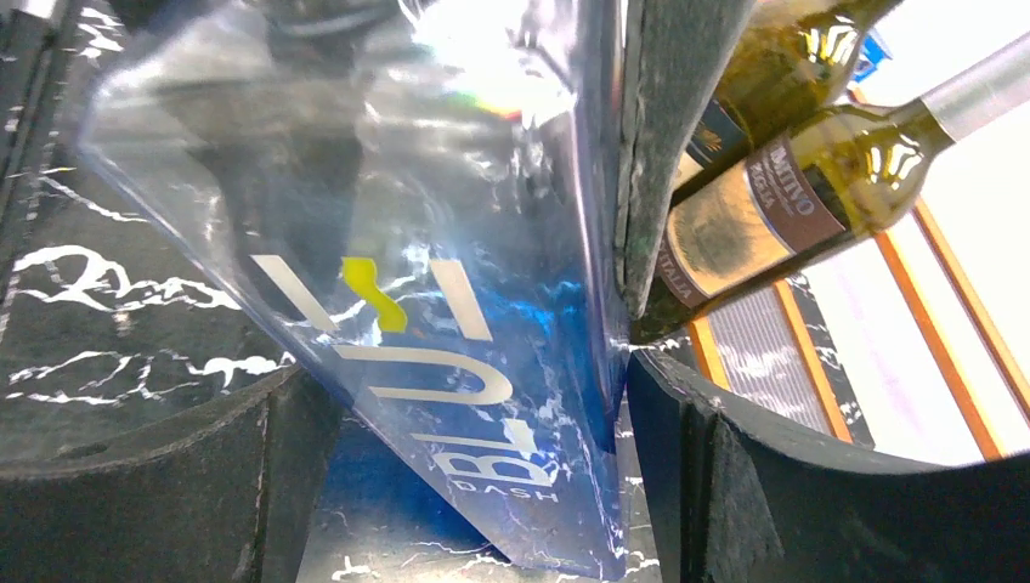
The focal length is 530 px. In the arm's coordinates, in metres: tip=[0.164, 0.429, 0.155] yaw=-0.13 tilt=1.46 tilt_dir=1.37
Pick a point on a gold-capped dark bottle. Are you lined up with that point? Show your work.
Gold-capped dark bottle: pixel (827, 185)
Spot straight below the gripper: (338, 467)
Gap right in the image: about 0.166 m
Gap up in the image: about 0.119 m
Image right, in the arm's axes = (cos(yaw), sin(yaw)) = (cos(-0.13), sin(-0.13)) = (0.992, -0.130)
Image up, in the arm's axes = (-sin(yaw), cos(yaw)) = (0.130, 0.992)
Move = gap right * image right + gap up * image up = 0.166 * (0.992, -0.130) + 0.119 * (0.130, 0.992) = (0.180, 0.096) m
Target = tip + move = (0.164, 0.429) + (0.180, 0.096) = (0.344, 0.525) m
Length of the move = sqrt(0.180^2 + 0.096^2) = 0.204 m
Lined up (within 0.02 m)? 0.204 >= 0.02, so no
